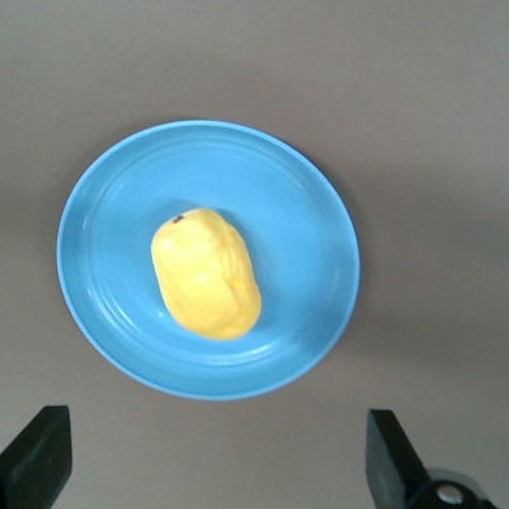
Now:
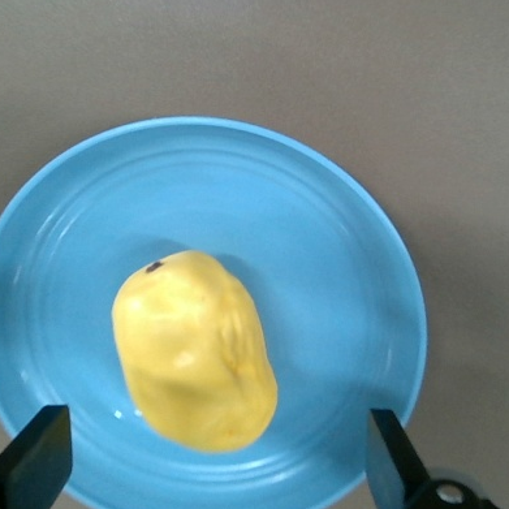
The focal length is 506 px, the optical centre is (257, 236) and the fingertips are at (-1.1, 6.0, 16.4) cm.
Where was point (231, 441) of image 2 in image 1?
[230, 331]
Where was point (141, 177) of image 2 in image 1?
[166, 158]
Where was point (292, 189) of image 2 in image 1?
[269, 165]
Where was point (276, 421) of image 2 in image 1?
[262, 322]
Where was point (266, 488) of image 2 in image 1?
[255, 367]
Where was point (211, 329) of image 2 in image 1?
[216, 259]
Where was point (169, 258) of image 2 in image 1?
[188, 213]
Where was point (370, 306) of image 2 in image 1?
[322, 244]
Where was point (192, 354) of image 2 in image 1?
[204, 275]
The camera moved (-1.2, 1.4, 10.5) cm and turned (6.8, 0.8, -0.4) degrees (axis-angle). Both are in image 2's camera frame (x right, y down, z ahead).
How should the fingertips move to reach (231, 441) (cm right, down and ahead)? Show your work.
Match in image 1: (230, 331)
Lens distortion: small
Without the rotation = (230, 331) rotated by (-6.8, -0.8, 0.4) degrees = (221, 395)
Parallax in y = 395 − 441 = -46 px
Pixels from centre = 395 − 236 = 159 px
Depth = (focal length × move down − pixels from centre × move ahead) ÷ parallax = (506 × 1.4 − 159 × 10.5) ÷ (-46) = (708.4 − 1669.5) ÷ (-46) = -961.1 ÷ (-46) = 20.9 cm
Right of the camera = (x − centre x) × depth ÷ focal length = (231 − 257) × 20.9 ÷ 506 = -1.1 cm
Down from the camera = (y − centre y) × depth ÷ focal length = (441 − 236) × 20.9 ÷ 506 = 8.5 cm
Offset = (right, down, depth) − fingertips = (-1.1, 8.5, 20.9) − (-1.1, 6.0, 16.4) = (0.0, 2.5, 4.5) cm
Between the fingers? no
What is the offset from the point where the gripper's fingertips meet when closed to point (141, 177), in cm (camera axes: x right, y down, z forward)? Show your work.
Match in image 1: (166, 158)
Lens distortion: small
Without the rotation = (166, 158) rotated by (-6.8, -0.8, 0.4) degrees = (160, 218)
Parallax in y = 218 − 177 = 41 px
Pixels from centre = 218 − 236 = -18 px
Depth = (focal length × move down − pixels from centre × move ahead) ÷ parallax = (506 × 1.4 − (-18) × 10.5) ÷ 41 = (708.4 − (-189)) ÷ 41 = 897.4 ÷ 41 = 21.9 cm
Right of the camera = (x − centre x) × depth ÷ focal length = (141 − 257) × 21.9 ÷ 506 = -5.0 cm
Down from the camera = (y − centre y) × depth ÷ focal length = (177 − 236) × 21.9 ÷ 506 = -2.6 cm
Offset = (right, down, depth) − fingertips = (-5.0, -2.6, 21.9) − (-1.1, 6.0, 16.4) = (-3.9, -8.6, 5.5) cm
Between the fingers? no
